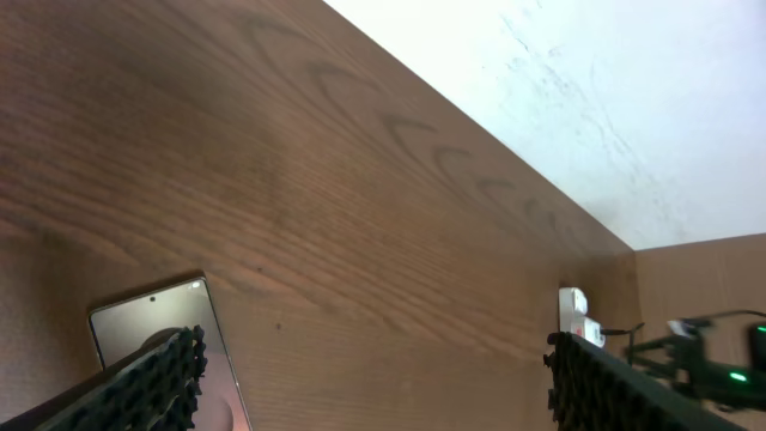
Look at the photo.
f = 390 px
Prompt: side-to-side offset of the phone located at (134, 321) from fingertips
Response: Left by 17.4 centimetres.

Prompt: How much more must the gripper move forward for its fingers to be level with the phone located at (134, 321)?
Response: 13.7 centimetres.

